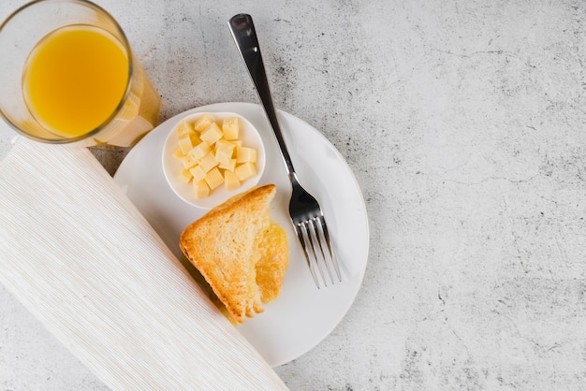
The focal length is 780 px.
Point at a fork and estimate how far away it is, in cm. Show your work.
Location: (300, 195)
Opposite edges: (238, 14), (331, 283)
Apparent span = sqrt((331 - 238)^2 + (283 - 14)^2) = 285 px
True span: about 20.0 cm
Depth = focal length * true span / apparent span = 780 * 20.0 / 285 = 54.7 cm
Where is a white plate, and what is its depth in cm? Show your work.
Location: (318, 178)
Opposite edges: (165, 122), (350, 305)
Apparent span = sqrt((350 - 165)^2 + (305 - 122)^2) = 260 px
True span: about 18.3 cm
Depth = focal length * true span / apparent span = 780 * 18.3 / 260 = 54.9 cm
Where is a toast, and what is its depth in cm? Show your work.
Location: (240, 252)
Opposite edges: (236, 195), (242, 322)
Apparent span = sqrt((242 - 236)^2 + (322 - 195)^2) = 127 px
True span: about 8.5 cm
Depth = focal length * true span / apparent span = 780 * 8.5 / 127 = 52.2 cm
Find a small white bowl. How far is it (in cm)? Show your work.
Location: (220, 191)
Opposite edges: (167, 181), (261, 139)
Apparent span = sqrt((261 - 167)^2 + (181 - 139)^2) = 103 px
True span: about 7.1 cm
Depth = focal length * true span / apparent span = 780 * 7.1 / 103 = 53.8 cm
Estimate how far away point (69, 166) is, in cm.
50.6
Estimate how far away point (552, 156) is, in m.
0.562
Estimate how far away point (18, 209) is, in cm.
49.5
